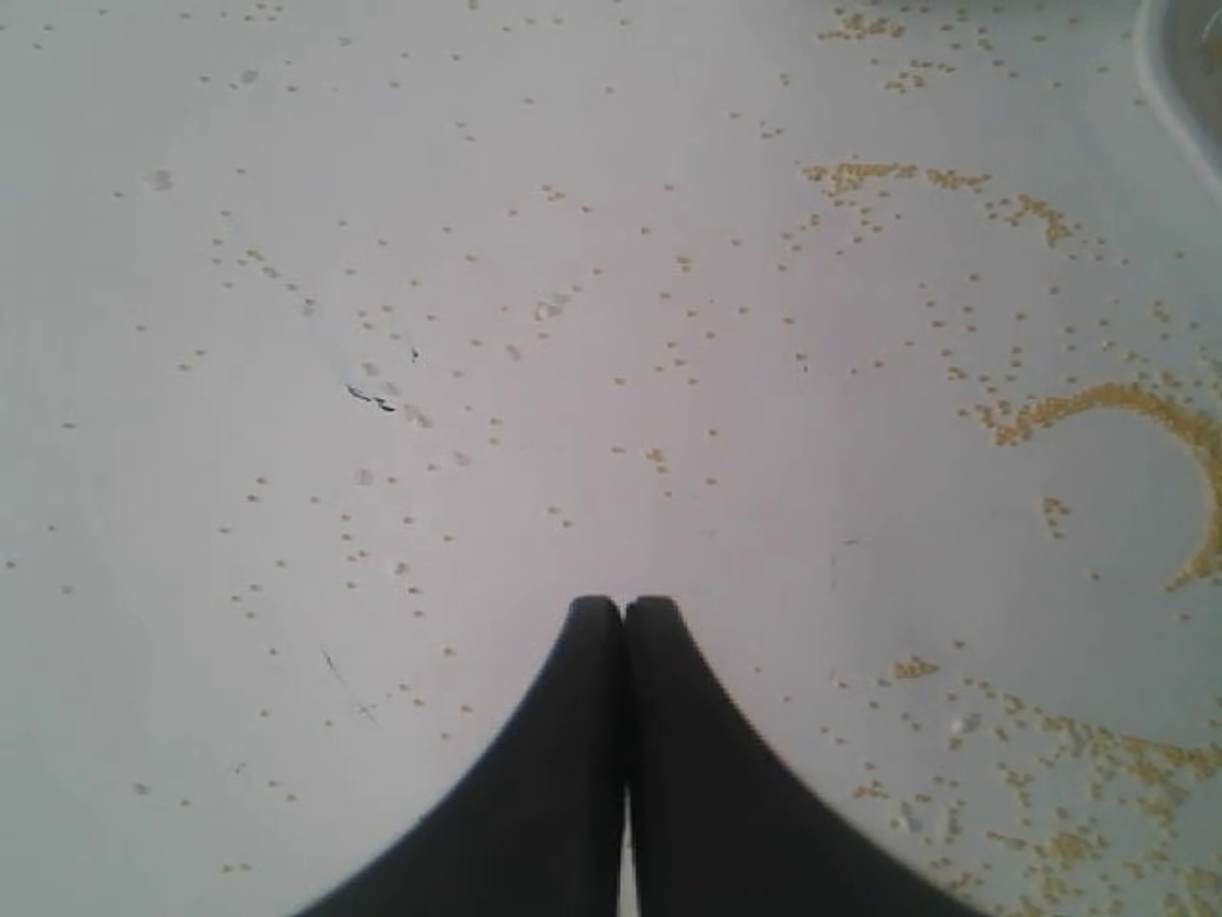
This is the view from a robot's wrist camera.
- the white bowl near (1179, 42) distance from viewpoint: 234 mm
